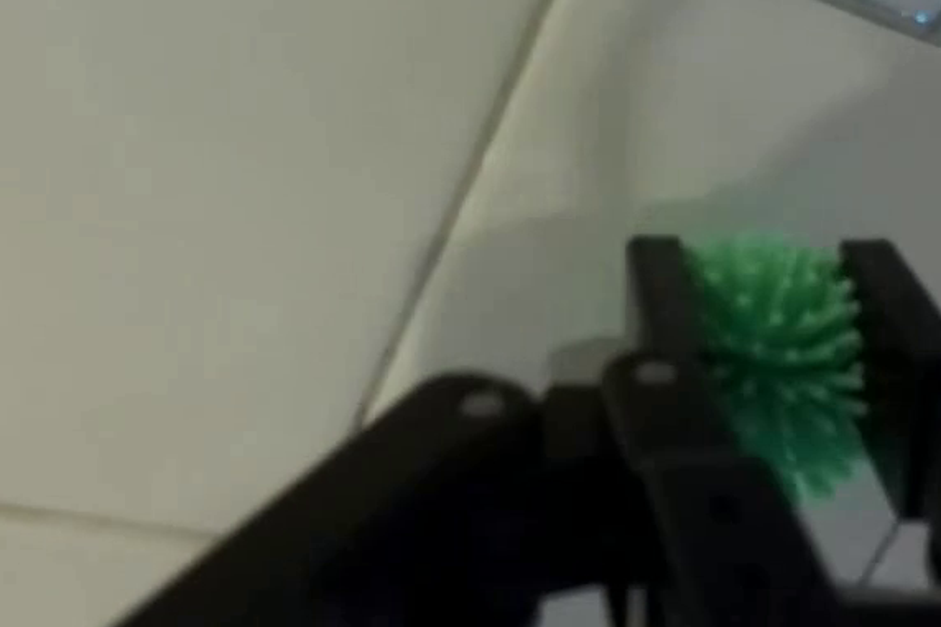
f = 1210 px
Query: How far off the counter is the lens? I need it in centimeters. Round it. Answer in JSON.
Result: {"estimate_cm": 15}
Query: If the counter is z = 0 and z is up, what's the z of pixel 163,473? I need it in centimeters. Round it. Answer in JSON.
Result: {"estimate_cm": 0}
